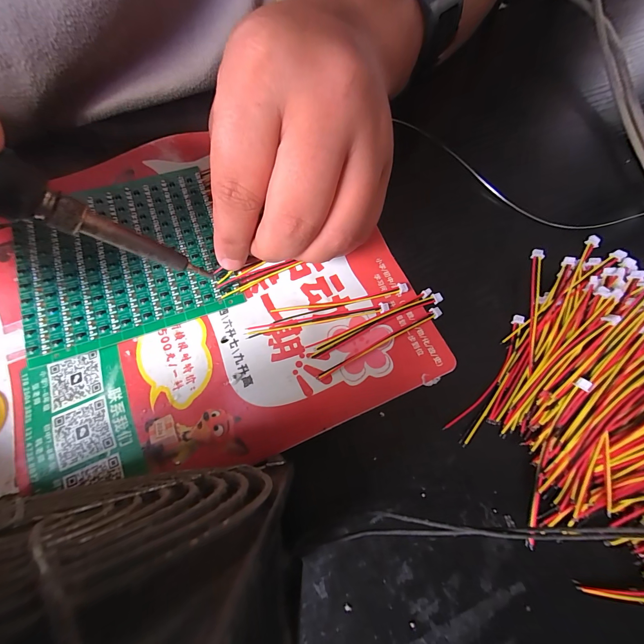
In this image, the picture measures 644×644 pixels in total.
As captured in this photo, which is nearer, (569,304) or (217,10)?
(569,304)

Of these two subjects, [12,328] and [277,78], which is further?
[12,328]

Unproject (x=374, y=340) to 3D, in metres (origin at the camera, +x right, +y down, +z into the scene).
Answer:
(0.026, 0.009, 0.150)

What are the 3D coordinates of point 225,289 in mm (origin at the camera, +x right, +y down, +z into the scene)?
(-51, -17, 157)

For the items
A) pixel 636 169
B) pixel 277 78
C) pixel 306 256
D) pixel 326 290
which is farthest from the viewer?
pixel 636 169

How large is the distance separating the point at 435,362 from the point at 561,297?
2.81 inches

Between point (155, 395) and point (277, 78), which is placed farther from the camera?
point (155, 395)

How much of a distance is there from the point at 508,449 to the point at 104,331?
19.8 cm

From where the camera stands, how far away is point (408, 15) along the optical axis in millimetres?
151

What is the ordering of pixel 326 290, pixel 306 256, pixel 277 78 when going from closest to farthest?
1. pixel 277 78
2. pixel 306 256
3. pixel 326 290

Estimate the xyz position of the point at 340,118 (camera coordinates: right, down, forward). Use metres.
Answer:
(0.006, -0.069, 0.101)

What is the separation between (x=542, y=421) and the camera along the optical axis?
0.435 ft

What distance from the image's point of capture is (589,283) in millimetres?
142

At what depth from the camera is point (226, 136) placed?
0.105 meters

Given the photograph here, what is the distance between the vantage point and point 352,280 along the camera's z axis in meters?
0.163

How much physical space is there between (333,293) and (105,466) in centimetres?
13.0

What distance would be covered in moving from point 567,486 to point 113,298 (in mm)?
223

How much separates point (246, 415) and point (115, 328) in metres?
0.078

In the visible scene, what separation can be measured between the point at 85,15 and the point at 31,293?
141 millimetres

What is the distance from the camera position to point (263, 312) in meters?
0.153

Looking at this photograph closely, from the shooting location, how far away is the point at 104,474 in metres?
0.128

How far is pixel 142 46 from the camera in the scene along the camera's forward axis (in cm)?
18.0

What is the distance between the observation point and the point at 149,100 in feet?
0.643
